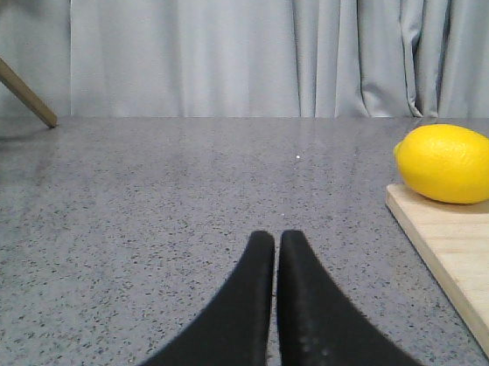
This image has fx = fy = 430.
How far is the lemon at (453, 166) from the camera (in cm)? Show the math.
Actual span: about 6.3 cm
Edge pixels: (453, 125), (453, 202)
Span in the image = 202 - 125 = 77 px
Distance from the camera = focal length * actual span / span in the image = 430 * 6.3 / 77 = 35.2 cm
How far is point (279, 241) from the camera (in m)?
0.31
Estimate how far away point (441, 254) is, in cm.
28.9
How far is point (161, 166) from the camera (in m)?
0.50
